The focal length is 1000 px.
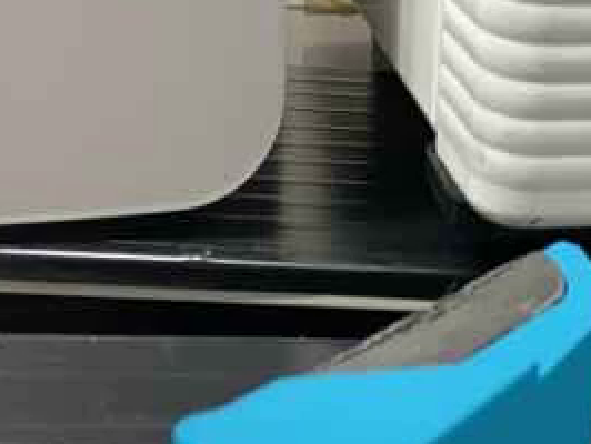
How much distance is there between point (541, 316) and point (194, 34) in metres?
0.18

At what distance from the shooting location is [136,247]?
301 millimetres

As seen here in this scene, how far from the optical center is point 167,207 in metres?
0.30

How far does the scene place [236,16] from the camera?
27.3 centimetres

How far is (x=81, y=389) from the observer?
26.7 centimetres

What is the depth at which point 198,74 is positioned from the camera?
0.28 metres

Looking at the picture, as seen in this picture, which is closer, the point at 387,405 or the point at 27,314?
the point at 387,405

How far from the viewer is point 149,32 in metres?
0.27

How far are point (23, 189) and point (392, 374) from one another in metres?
0.21

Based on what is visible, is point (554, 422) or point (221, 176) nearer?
point (554, 422)

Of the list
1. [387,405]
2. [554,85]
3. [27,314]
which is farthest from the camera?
[27,314]

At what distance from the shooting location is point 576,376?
11.4 centimetres

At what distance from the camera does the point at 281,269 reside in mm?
290

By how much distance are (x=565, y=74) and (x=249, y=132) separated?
101 mm

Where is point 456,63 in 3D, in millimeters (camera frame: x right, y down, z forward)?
(40, -40, 248)

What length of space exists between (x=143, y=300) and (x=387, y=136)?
123mm

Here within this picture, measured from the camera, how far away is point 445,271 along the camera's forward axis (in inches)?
11.34

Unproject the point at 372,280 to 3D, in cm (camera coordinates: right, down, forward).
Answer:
(2.2, 1.7, 28.7)

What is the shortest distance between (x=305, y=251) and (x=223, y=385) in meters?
0.05

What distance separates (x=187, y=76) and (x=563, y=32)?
0.11 meters

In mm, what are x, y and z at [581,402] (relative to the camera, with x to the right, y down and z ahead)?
(34, 22, 117)

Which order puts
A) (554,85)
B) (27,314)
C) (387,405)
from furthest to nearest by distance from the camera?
(27,314) → (554,85) → (387,405)

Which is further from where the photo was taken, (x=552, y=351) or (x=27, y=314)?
(x=27, y=314)
